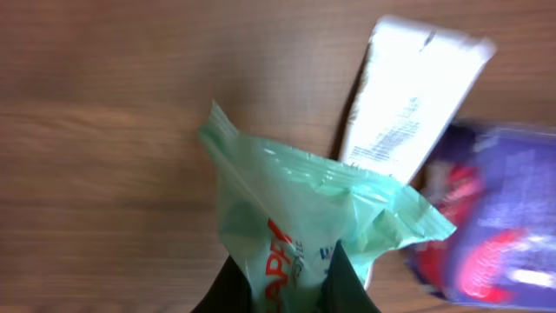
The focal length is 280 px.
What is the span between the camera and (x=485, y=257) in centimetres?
18.8

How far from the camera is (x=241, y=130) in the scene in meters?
0.222

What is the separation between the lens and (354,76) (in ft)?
0.729

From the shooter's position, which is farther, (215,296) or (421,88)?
(421,88)

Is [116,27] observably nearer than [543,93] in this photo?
Yes

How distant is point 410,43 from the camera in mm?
209

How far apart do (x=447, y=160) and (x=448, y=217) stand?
0.041 m

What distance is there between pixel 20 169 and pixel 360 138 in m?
0.256

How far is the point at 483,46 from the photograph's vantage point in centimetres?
22.8

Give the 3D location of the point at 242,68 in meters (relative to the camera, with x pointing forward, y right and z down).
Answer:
(0.214, -0.028, -0.068)

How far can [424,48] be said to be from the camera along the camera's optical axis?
0.205 meters

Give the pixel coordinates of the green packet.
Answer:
[303,208]

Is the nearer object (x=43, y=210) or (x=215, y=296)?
(x=215, y=296)

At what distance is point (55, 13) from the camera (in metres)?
0.197

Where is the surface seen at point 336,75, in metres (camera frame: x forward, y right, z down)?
(0.221, 0.045, -0.065)

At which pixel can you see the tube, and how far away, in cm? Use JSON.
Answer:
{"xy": [417, 96], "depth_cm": 20.2}

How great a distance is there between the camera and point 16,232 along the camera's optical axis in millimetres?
219

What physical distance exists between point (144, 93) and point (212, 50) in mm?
60

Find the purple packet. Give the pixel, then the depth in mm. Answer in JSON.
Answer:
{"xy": [495, 217], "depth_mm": 184}

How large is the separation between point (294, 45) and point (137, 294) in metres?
0.241
